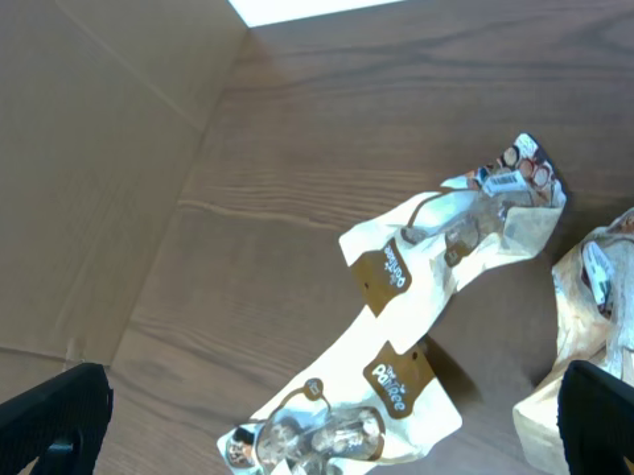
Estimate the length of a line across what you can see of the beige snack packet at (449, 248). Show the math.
Real size: about 20.7 cm
Endpoints: (364, 296), (561, 187)
Size in the image = sqrt((561 - 364)^2 + (296 - 187)^2) = 225 px
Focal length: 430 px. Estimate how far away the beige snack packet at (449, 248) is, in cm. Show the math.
Distance = focal length * real size / size in the image = 430 * 20.7 / 225 = 39.6 cm
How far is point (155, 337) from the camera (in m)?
0.583
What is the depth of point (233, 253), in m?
0.574
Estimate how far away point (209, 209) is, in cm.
63.0
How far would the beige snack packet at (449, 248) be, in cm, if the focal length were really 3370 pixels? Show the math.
Distance = focal length * real size / size in the image = 3370 * 20.7 / 225 = 310.0 cm
